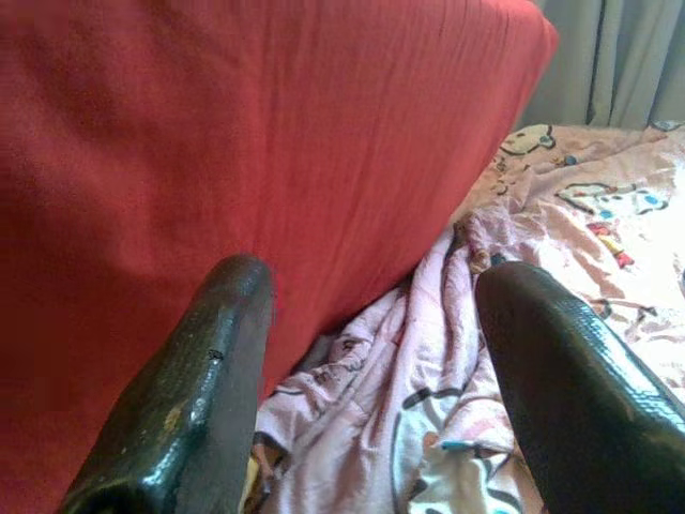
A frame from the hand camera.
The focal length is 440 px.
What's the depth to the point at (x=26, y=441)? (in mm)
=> approximately 155 mm
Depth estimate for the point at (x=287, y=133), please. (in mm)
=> approximately 197 mm
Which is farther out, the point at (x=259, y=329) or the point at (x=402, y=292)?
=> the point at (x=402, y=292)
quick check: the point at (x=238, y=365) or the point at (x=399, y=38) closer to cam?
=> the point at (x=238, y=365)
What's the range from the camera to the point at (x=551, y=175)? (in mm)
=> approximately 1001 mm
